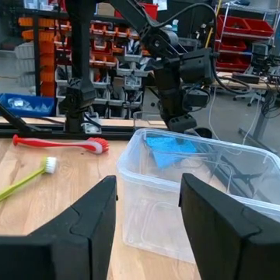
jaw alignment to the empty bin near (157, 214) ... Right by 1.6 inches; down by 6.9 inches.
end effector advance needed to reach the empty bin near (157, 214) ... 8.4 inches.
